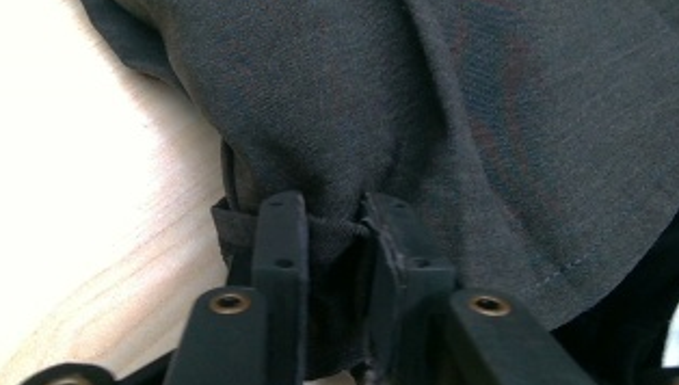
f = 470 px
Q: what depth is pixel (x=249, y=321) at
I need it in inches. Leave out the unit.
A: 2.6
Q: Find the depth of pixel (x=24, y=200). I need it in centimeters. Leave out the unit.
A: 12.6
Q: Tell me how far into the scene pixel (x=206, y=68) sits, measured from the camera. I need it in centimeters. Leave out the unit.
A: 11.4
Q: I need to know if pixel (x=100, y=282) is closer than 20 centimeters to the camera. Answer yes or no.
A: Yes.
